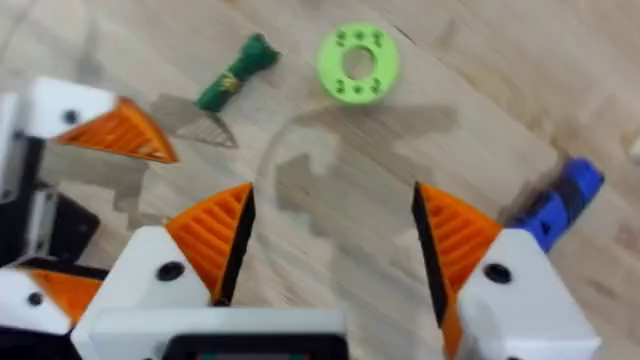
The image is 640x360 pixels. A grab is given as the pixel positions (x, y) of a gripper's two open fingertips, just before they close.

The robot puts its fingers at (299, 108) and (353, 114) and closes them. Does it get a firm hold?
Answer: No

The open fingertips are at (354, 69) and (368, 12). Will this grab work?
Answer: Yes

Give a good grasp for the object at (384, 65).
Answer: [[358, 68], [392, 94]]

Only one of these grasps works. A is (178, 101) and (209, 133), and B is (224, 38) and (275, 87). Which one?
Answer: B

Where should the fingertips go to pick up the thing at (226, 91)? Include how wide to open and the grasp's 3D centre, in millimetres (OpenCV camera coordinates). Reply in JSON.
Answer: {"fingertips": [[225, 61], [251, 91]], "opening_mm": 42, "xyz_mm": [-96, -109, 406]}

